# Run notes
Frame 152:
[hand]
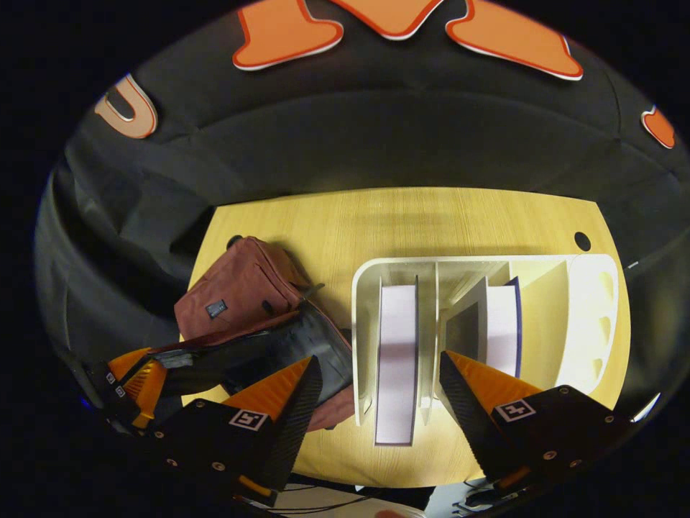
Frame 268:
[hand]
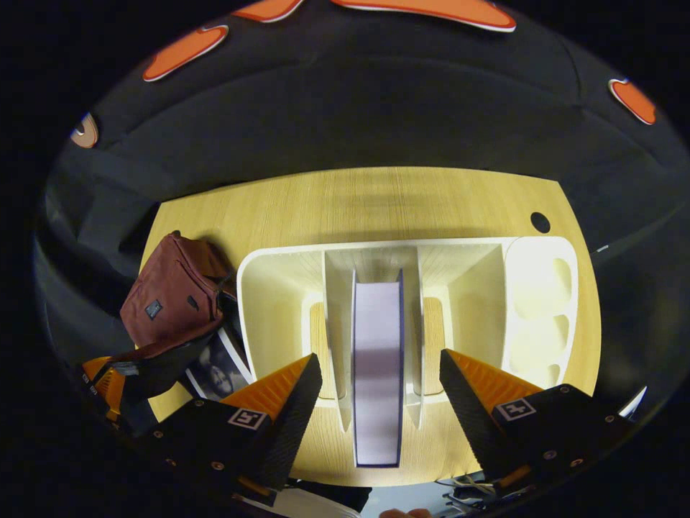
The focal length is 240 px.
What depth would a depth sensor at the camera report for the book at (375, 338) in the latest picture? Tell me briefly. About 111 mm from the camera.
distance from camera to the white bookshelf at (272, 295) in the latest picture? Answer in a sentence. The depth is 271 mm.
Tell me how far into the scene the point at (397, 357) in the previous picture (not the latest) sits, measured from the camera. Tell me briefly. Roughly 152 mm.
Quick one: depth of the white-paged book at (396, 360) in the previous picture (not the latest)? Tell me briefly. Somewhere near 151 mm.
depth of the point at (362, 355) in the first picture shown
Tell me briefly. Maybe 269 mm.
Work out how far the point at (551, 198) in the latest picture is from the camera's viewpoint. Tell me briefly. Somewhere near 360 mm.
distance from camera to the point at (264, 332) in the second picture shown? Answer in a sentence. That's 243 mm.
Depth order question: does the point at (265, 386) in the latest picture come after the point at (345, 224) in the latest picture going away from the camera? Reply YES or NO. NO
